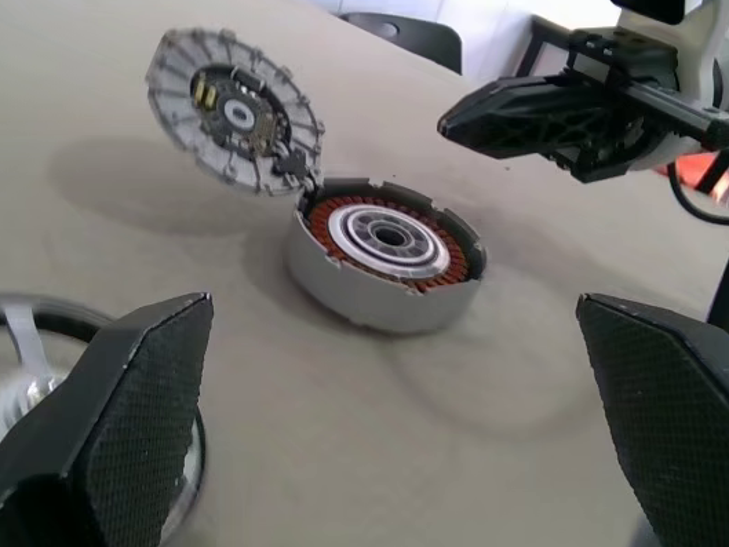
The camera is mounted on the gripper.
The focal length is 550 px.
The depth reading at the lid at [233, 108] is 25.0 centimeters.
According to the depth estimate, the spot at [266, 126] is 25.9 centimeters from the camera.
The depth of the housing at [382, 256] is 23.4 centimeters.
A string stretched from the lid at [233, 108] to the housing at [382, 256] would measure 10.0 centimeters.
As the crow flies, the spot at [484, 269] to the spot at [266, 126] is 12.3 centimeters.
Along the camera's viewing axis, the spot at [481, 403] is 21.7 centimeters out.
